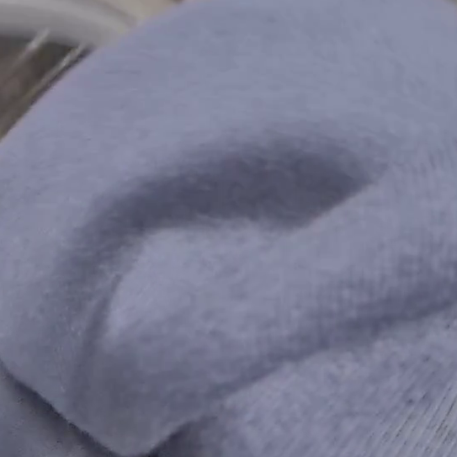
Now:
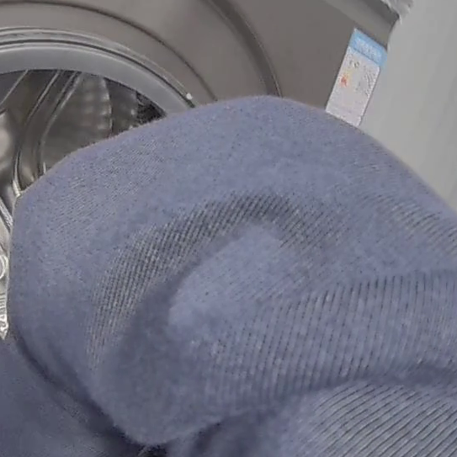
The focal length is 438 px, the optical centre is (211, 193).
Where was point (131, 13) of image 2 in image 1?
out of view
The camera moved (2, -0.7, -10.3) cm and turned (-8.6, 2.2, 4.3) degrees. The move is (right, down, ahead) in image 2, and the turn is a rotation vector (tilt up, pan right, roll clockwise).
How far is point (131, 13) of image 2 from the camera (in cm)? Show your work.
Same point in image 1: out of view, so can't triangulate
Estimated depth: about 26.6 cm
